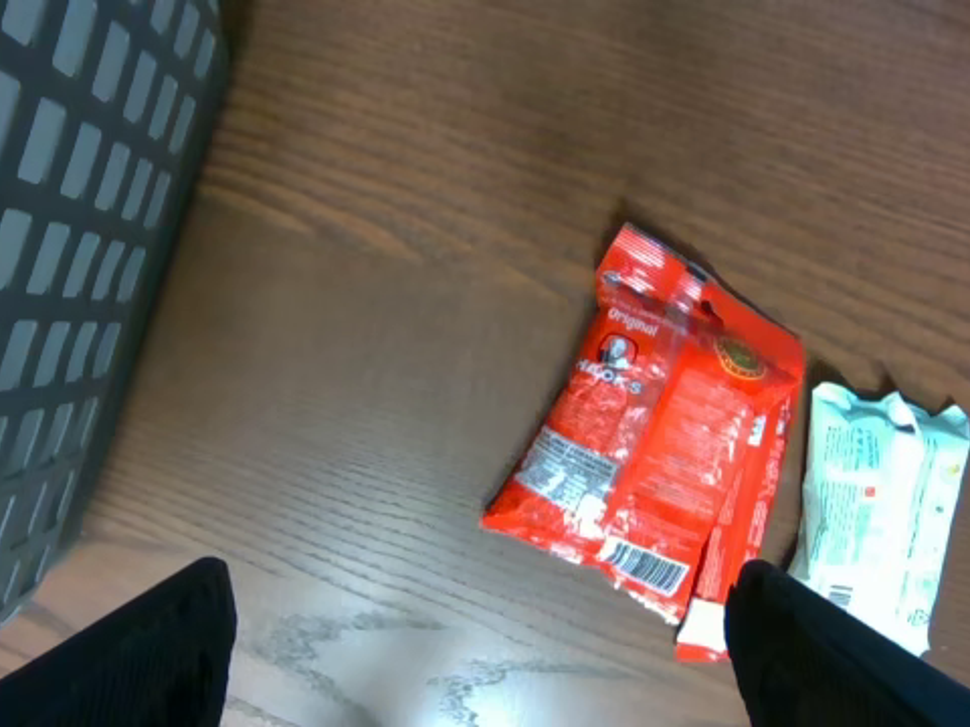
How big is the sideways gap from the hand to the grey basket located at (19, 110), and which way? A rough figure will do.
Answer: Left: 13cm.
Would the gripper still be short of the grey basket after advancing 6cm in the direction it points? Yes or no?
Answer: Yes.
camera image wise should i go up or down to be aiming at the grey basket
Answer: Up.
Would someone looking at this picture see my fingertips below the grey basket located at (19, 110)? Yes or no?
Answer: Yes.
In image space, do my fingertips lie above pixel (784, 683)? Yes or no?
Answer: Yes.
